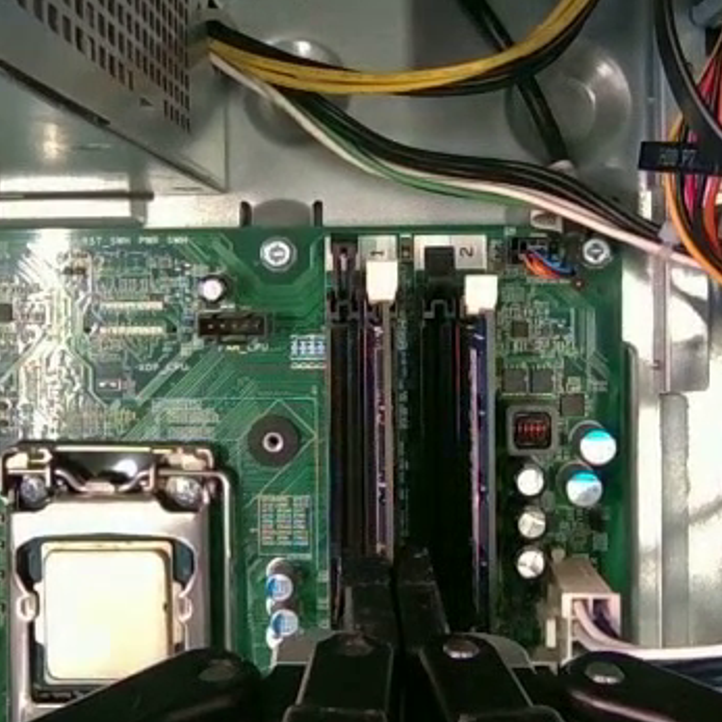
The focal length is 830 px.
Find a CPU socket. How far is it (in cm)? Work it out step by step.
Location: (102, 604)
Edge pixels: (9, 584), (229, 575)
Size in pixels = √((229 - 9)² + (584 - 575)²) = 220 px
Actual size ≈ 4.9 cm
Distance from the camera = focal length × actual size / size in pixels = 830 × 4.9 / 220 = 18.5 cm
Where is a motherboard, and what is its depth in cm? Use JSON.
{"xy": [155, 361], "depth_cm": 19.1}
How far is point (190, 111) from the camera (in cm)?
16.2
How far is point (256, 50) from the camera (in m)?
0.176
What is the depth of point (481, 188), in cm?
18.7
